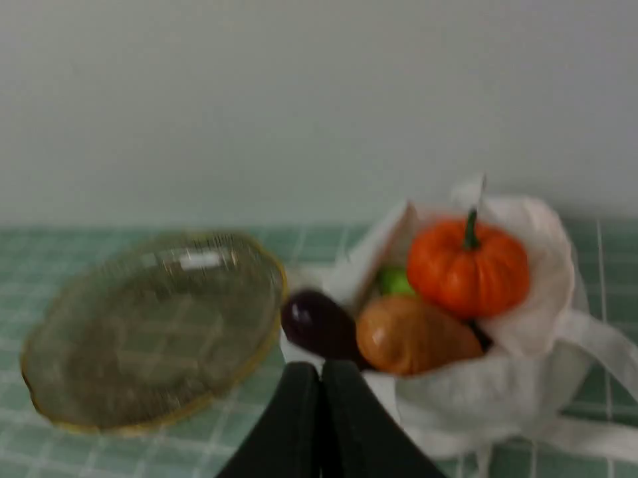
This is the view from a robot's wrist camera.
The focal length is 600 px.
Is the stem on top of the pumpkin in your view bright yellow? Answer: No, the stem is dark green.
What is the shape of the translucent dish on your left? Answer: Round and shallow
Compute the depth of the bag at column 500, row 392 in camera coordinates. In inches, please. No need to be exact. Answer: 14 in.
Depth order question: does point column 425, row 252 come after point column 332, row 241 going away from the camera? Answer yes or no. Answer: No.
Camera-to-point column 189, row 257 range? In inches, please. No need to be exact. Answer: 22 in.
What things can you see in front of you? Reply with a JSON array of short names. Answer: ["translucent plate", "white cloth bag", "pumpkin", "dark purple eggplant-like item", "brown potato-like item", "green item", "tiled surface", "black gripper"]
